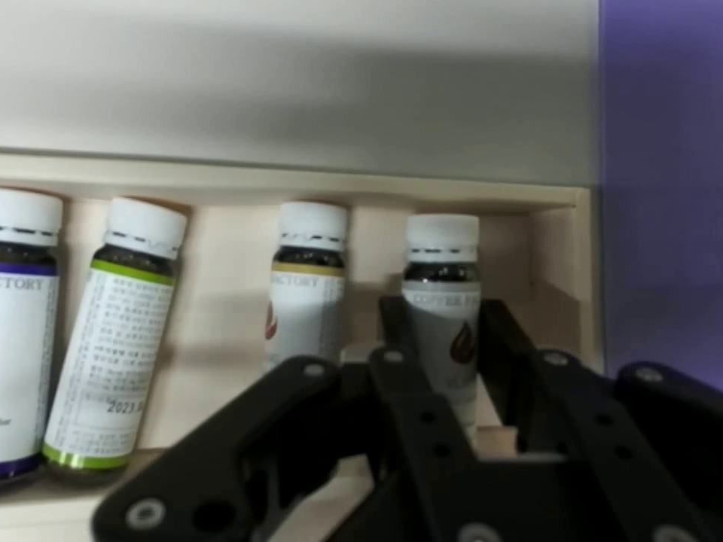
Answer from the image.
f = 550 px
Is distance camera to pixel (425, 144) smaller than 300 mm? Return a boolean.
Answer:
True
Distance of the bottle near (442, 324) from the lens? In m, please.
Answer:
Approx. 0.158 m
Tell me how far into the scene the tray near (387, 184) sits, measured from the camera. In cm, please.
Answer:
Approx. 17.4 cm
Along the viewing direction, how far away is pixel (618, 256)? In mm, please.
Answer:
Approx. 222 mm
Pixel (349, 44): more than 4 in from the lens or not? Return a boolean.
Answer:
True
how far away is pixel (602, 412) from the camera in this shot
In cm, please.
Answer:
Approx. 10.1 cm
